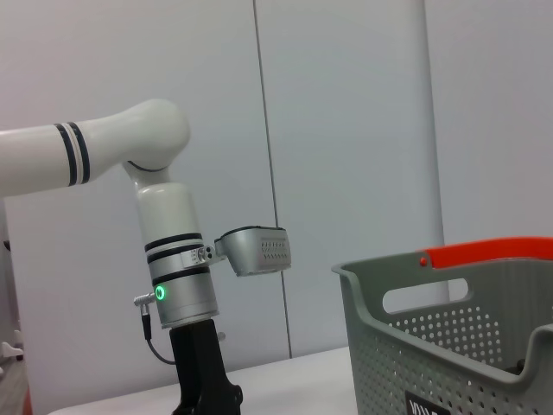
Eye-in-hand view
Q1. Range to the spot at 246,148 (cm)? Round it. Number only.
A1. 86

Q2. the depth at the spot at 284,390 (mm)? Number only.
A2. 749

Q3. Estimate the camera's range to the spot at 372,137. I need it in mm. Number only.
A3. 905

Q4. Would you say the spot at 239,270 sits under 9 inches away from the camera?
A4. no

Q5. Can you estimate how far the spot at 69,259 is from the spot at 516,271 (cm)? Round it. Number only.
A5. 62

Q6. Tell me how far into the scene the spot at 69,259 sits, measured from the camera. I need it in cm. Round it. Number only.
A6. 80

